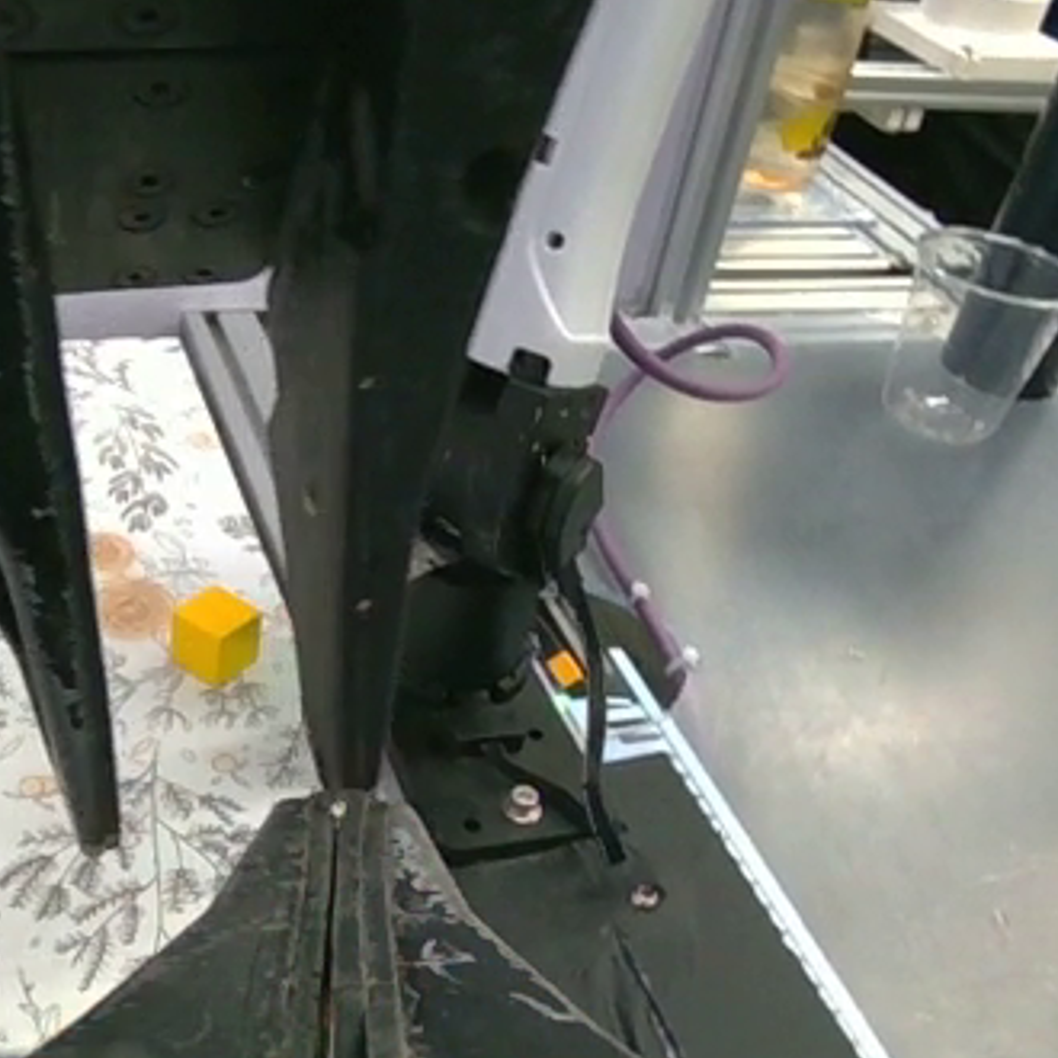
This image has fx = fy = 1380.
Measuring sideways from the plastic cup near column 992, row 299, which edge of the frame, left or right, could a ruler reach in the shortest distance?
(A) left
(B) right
B
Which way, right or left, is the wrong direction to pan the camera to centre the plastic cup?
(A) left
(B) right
A
